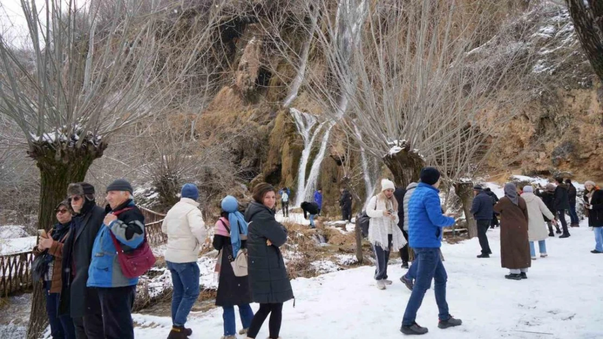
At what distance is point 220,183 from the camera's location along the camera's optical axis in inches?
874

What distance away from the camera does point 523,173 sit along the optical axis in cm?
1800

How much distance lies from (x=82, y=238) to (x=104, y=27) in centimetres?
422

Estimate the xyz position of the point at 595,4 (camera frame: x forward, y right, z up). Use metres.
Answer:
(3.24, 2.29, 1.28)

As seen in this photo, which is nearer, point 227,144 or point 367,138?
point 367,138

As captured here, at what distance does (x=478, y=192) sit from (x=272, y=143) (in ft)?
64.7

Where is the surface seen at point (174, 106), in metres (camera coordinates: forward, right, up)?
(12.58, -3.85, 1.90)

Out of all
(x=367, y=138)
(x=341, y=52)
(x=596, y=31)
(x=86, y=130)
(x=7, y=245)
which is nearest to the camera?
(x=596, y=31)

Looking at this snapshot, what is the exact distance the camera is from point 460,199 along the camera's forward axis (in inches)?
697

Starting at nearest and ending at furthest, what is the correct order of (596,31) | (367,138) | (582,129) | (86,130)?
1. (596,31)
2. (86,130)
3. (367,138)
4. (582,129)

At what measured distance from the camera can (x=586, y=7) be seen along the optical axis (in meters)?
3.30

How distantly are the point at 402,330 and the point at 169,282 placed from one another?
6546 mm

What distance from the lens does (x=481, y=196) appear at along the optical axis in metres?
9.02

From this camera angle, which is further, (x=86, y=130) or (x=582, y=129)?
(x=582, y=129)

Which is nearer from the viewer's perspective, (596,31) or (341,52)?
(596,31)

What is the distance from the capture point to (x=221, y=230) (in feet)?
14.4

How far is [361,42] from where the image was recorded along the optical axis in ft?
27.2

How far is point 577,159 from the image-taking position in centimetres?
1633

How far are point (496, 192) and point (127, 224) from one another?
55.3 feet

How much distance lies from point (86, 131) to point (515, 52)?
1325 centimetres

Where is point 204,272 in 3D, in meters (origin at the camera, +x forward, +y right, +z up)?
(10.05, -2.34, -2.49)

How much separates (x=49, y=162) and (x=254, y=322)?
164 inches

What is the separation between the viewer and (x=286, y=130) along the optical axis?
27.3 meters
